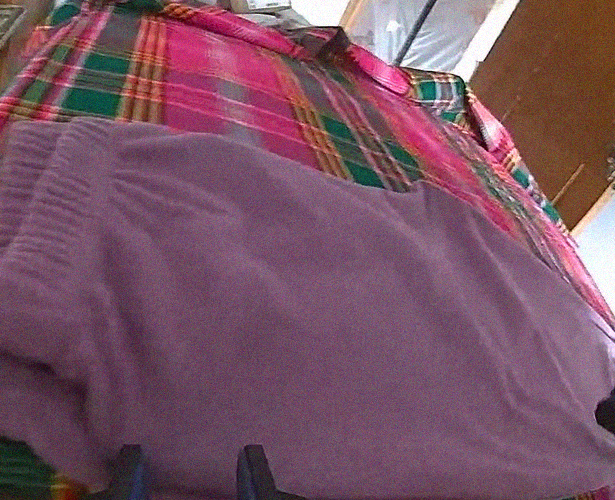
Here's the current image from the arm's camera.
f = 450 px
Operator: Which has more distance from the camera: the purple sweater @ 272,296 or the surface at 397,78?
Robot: the surface at 397,78
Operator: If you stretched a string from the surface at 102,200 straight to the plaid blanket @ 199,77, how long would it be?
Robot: roughly 24.5 centimeters
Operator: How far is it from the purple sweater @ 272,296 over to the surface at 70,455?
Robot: roughly 9.5 centimeters
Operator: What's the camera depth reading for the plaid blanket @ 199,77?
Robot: roughly 36.2 centimeters
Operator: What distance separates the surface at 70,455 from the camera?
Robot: roughly 10.0 centimeters
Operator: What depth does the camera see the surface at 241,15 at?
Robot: roughly 127.2 centimeters
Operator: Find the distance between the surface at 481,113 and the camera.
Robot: roughly 74.2 centimeters
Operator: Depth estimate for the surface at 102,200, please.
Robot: roughly 15.7 centimeters
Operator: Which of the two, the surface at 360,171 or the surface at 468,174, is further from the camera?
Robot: the surface at 468,174
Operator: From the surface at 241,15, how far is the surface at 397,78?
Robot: roughly 82.1 centimeters
